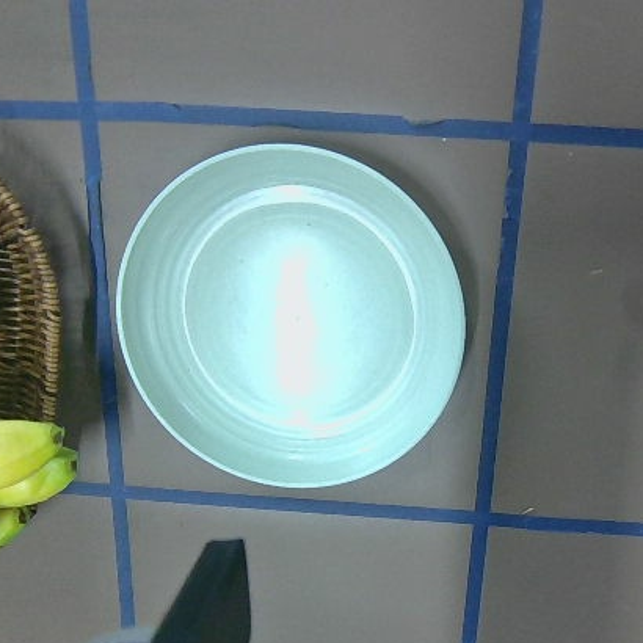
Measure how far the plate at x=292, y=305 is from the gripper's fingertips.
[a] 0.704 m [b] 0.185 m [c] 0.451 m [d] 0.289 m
[d] 0.289 m
